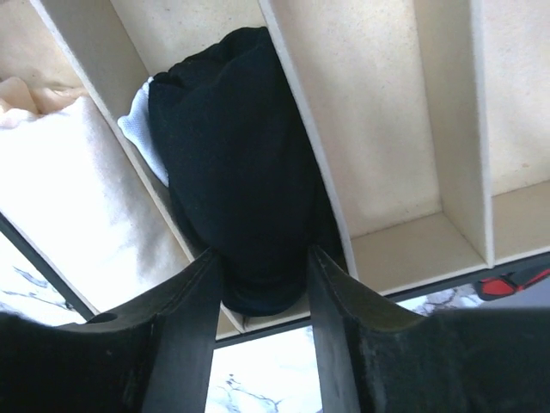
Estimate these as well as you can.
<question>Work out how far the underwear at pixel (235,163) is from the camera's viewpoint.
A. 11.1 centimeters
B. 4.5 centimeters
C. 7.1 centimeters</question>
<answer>A</answer>
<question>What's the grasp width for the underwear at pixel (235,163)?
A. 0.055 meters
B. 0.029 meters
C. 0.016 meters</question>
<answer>A</answer>
